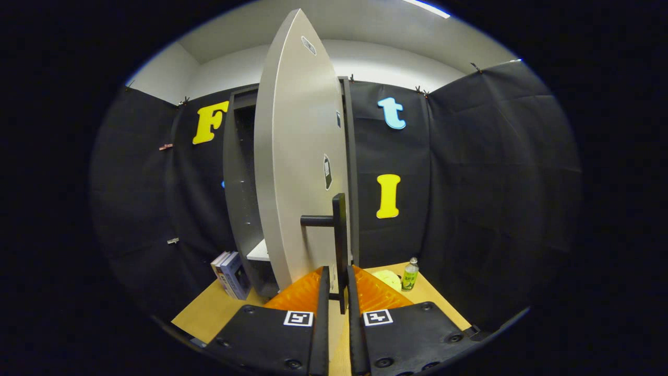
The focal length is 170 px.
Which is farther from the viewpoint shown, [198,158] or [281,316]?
[198,158]

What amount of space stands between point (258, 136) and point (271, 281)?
676mm

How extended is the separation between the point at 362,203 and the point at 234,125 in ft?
2.54

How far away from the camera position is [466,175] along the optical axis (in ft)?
2.33

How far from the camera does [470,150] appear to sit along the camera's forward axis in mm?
656

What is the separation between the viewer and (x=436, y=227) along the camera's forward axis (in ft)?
3.15

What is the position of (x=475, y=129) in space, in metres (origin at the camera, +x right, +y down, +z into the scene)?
(0.687, -0.372, 0.584)

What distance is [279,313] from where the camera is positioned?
64mm

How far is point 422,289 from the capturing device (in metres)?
0.60

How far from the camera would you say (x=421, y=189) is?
0.97 meters

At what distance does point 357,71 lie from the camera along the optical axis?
82.8 centimetres

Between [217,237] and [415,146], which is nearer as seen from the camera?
[217,237]

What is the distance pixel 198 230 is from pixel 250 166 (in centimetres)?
64.5

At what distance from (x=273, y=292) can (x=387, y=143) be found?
3.284ft

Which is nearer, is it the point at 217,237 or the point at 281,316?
the point at 281,316

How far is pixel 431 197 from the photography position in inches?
39.52

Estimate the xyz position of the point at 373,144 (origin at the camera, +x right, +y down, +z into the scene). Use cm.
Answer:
(19.8, -32.1, 91.0)

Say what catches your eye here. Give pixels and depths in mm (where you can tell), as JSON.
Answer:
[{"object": "tall dark grey shoe cabinet", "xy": [240, 198], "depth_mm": 490}, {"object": "light wooden tabletop", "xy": [209, 308]}]
